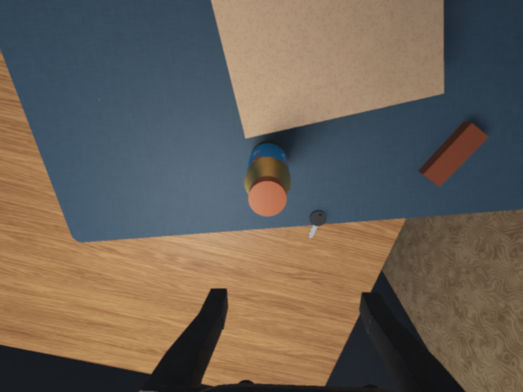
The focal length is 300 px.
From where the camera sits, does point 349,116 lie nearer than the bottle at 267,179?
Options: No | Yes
No
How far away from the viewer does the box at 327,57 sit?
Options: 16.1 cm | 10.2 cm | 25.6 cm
25.6 cm
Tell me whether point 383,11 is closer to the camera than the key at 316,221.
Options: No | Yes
Yes
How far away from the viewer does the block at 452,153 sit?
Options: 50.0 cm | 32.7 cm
32.7 cm
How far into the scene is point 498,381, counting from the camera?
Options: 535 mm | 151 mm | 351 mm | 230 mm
535 mm
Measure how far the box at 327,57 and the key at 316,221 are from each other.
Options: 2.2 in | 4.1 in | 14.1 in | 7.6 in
7.6 in
